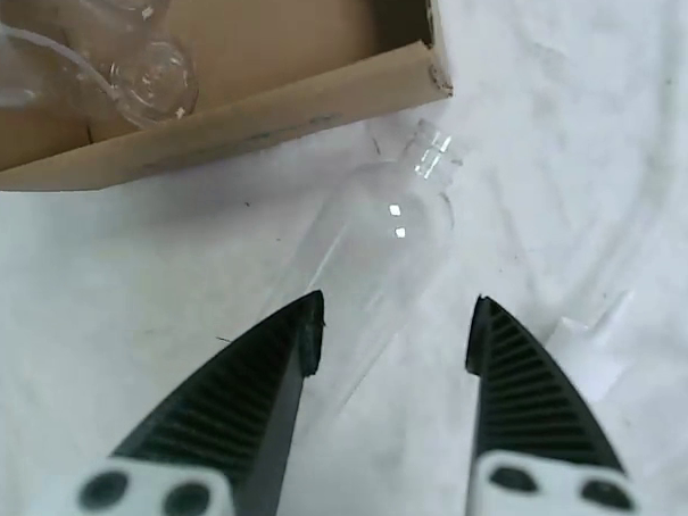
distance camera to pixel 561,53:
164 millimeters
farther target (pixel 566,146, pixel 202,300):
Pixel 202,300
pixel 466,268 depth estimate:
181 millimeters
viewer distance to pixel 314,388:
203 millimeters
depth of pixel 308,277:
198 millimeters
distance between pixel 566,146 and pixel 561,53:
29 millimeters
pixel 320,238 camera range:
195 millimeters
